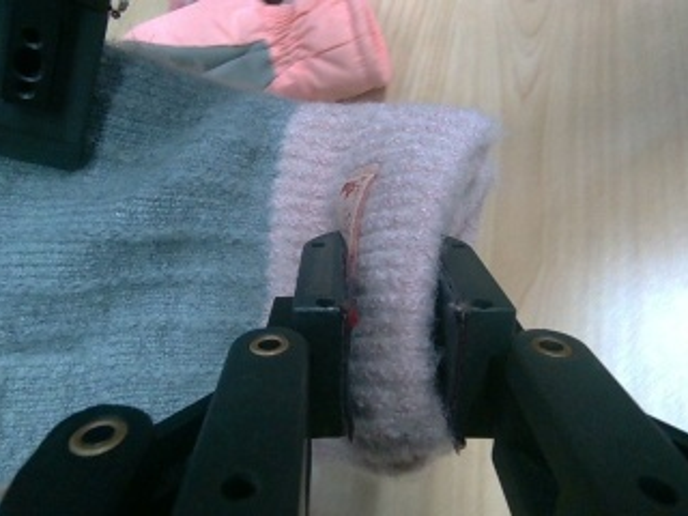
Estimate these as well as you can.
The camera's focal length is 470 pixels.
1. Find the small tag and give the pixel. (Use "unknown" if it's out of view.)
(357,205)
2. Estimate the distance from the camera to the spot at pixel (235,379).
60 mm.
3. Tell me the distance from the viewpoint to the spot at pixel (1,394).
101 mm.
